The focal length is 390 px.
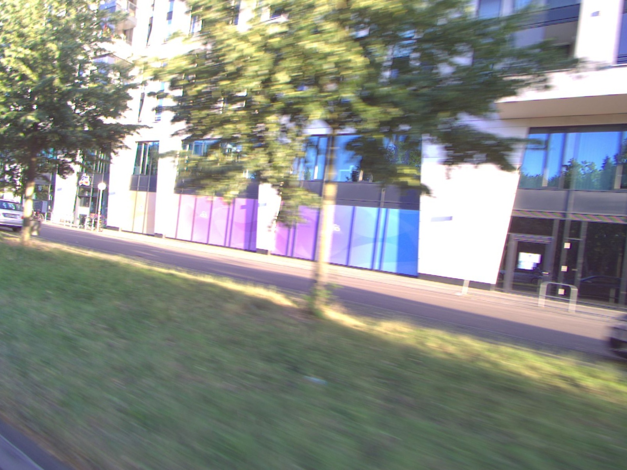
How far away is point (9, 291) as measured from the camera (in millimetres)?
6216

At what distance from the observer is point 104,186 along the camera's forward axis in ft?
104

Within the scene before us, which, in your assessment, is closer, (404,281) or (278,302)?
(278,302)

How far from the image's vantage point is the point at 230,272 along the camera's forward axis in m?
13.7

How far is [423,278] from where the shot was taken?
1847 cm

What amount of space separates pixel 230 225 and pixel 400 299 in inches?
614

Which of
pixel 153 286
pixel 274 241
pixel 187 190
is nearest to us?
pixel 187 190

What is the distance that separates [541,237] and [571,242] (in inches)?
41.5

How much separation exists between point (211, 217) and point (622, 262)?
21428mm

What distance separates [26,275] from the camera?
7363 millimetres

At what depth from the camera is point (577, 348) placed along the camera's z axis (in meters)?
7.90

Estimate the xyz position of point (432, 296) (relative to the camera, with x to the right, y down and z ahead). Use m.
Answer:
(4.02, 2.01, 13.22)

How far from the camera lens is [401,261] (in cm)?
1918

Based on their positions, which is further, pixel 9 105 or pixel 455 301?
pixel 455 301

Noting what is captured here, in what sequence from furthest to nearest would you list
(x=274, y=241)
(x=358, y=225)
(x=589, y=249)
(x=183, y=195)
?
1. (x=274, y=241)
2. (x=358, y=225)
3. (x=589, y=249)
4. (x=183, y=195)

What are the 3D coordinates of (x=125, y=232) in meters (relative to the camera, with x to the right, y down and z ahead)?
(-14.77, -0.21, 29.97)

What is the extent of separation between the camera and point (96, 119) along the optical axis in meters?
11.7

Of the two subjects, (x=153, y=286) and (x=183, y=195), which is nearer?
(x=183, y=195)

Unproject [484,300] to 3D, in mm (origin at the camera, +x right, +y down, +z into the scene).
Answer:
(5973, 2201, 13650)

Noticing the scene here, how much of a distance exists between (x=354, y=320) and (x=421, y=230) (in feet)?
41.5

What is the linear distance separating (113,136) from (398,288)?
35.2 ft

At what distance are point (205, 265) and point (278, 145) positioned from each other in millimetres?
9526

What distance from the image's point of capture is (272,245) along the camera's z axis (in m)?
23.0
